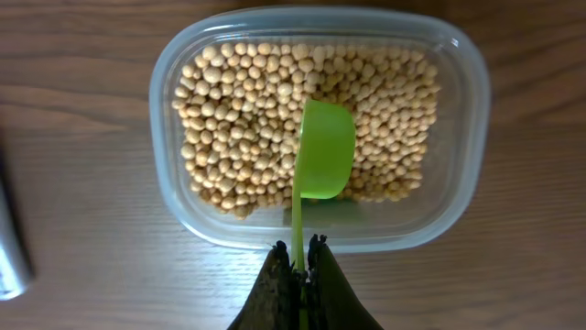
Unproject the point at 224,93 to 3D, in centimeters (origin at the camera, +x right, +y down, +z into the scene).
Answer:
(-3.3, -3.6, 15.1)

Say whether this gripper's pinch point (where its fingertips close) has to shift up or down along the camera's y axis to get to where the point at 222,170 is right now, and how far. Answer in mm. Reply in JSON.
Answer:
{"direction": "up", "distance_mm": 31}

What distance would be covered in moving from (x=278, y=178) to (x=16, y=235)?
228mm

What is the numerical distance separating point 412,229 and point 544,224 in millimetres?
157

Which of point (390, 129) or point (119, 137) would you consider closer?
point (390, 129)

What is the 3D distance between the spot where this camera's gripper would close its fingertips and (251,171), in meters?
0.078

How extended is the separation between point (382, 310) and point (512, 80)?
206 mm

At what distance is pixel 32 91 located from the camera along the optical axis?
0.684 feet

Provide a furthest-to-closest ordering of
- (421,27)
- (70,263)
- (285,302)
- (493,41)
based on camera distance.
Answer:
1. (70,263)
2. (493,41)
3. (421,27)
4. (285,302)

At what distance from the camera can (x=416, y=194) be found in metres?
0.169

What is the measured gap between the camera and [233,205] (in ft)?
0.533

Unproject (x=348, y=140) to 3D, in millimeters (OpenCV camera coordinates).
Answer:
(23, -9, 119)

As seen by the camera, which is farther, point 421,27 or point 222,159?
point 222,159

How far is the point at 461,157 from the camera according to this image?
0.147 meters

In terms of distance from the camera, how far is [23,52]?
0.662 feet

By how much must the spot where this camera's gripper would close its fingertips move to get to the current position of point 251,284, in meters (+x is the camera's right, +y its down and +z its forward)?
(-0.033, 0.068, 0.156)

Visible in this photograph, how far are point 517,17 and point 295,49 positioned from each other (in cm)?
15.8

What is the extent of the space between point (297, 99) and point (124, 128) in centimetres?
13.7

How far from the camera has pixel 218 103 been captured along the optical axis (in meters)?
0.153

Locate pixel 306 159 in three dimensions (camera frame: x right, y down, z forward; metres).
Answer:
(0.006, -0.002, 0.115)

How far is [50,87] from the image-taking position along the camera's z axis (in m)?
0.208

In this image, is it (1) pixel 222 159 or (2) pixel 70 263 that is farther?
(2) pixel 70 263

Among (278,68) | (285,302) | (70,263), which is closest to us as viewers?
(285,302)

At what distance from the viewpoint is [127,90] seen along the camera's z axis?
8.19 inches

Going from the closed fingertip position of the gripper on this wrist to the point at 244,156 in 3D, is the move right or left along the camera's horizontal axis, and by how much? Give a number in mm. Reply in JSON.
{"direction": "left", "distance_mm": 25}

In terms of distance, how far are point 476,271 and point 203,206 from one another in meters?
0.229

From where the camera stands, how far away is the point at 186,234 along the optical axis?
0.238 m
